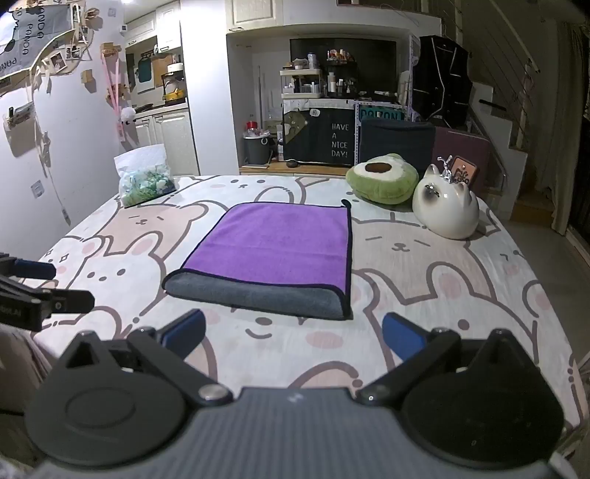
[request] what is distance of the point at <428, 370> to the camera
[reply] Roughly 0.06 m.
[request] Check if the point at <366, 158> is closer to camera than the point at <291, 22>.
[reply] yes
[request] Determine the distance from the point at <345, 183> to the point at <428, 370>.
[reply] Roughly 0.73 m.
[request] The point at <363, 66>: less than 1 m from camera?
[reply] no
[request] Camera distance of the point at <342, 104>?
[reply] I'd say 1.93 m.
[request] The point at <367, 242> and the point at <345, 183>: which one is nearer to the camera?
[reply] The point at <367, 242>, I think.
